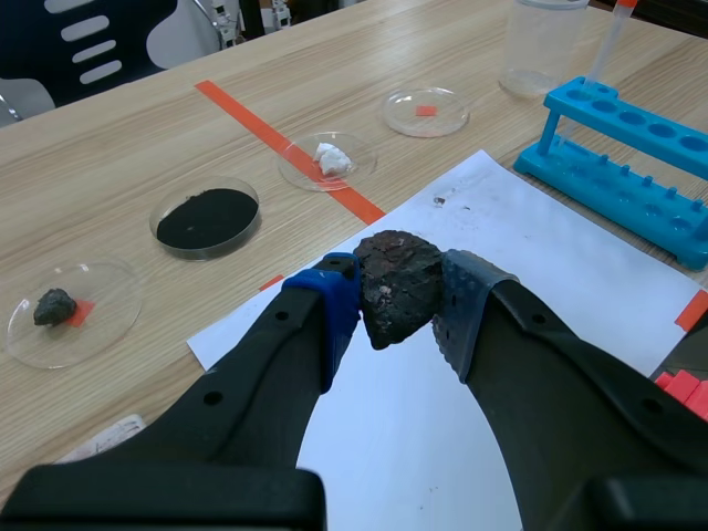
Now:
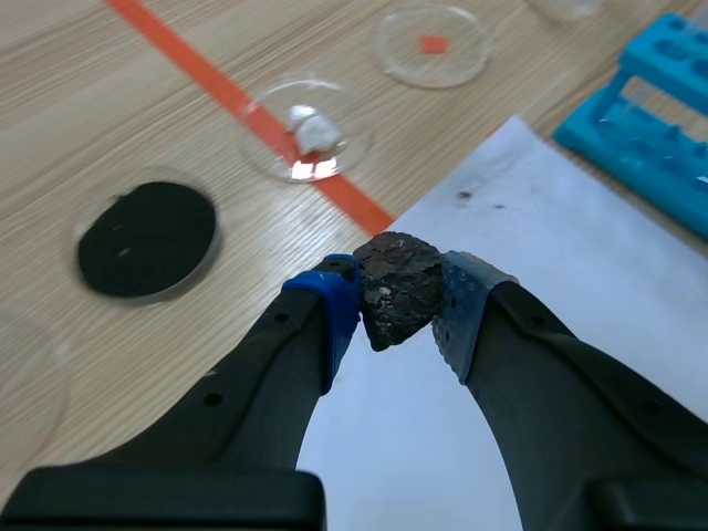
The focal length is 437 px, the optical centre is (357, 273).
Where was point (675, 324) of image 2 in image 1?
[603, 286]
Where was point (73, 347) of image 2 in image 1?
[147, 283]
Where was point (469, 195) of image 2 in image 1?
[444, 200]
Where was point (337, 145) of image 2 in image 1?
[349, 169]
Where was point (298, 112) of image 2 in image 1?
[321, 147]
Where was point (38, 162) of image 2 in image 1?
[140, 176]
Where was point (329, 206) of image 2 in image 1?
[338, 206]
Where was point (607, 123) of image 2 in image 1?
[552, 155]
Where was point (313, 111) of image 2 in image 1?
[332, 146]
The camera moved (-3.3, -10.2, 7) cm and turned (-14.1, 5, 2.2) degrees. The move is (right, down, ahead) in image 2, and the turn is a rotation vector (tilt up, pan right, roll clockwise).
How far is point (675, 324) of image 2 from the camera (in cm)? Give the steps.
Match in image 1: (603, 286)
Lens distortion: small
Without the rotation = (603, 286) rotated by (14.1, -5, -2.2) degrees = (559, 170)
Disparity in y = 170 - 324 = -154 px
Pixels from centre = 170 - 273 = -103 px
Depth = (focal length * move down - pixels from centre * move ahead) / disparity = (437 * (-10.2) - (-103) * 7) / (-154) = (-4457.4 - (-721)) / (-154) = -3736.4 / (-154) = 24.3 cm
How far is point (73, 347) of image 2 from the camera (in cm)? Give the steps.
Match in image 1: (147, 283)
Lens distortion: small
Without the rotation = (147, 283) rotated by (14.1, -5, -2.2) degrees = (90, 181)
Disparity in y = 181 - 347 = -166 px
Pixels from centre = 181 - 273 = -92 px
Depth = (focal length * move down - pixels from centre * move ahead) / disparity = (437 * (-10.2) - (-92) * 7) / (-166) = (-4457.4 - (-644)) / (-166) = -3813.4 / (-166) = 23.0 cm
